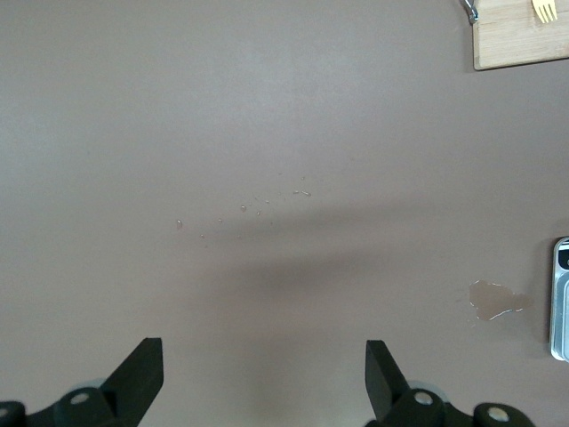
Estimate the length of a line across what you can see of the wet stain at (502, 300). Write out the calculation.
Real size ≈ 9.8 cm
Endpoints: (469, 300), (531, 300)
Size in the image = 531 - 469 = 62 px
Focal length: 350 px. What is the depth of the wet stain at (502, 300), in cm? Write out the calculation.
Depth = focal length * real size / size in the image = 350 * 9.8 / 62 = 55.3 cm
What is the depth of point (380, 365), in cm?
12.5
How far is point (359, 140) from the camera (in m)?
0.504
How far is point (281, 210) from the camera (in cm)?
53.0
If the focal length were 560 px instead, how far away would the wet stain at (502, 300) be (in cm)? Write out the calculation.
Depth = focal length * real size / size in the image = 560 * 9.8 / 62 = 88.5 cm
